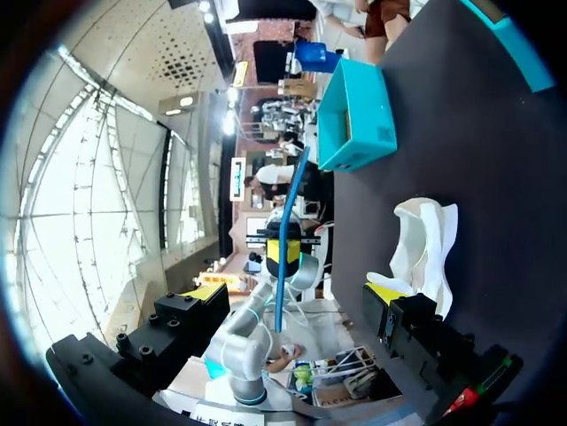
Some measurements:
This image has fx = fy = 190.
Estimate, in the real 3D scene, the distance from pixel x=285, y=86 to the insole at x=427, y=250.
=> Best guess: 5.66 meters.
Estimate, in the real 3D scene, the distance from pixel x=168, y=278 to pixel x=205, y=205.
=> Best guess: 3.33 meters.
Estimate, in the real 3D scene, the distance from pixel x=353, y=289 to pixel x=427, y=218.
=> Best guess: 0.57 meters.
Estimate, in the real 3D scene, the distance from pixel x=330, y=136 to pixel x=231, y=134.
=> Best guess: 7.11 meters.
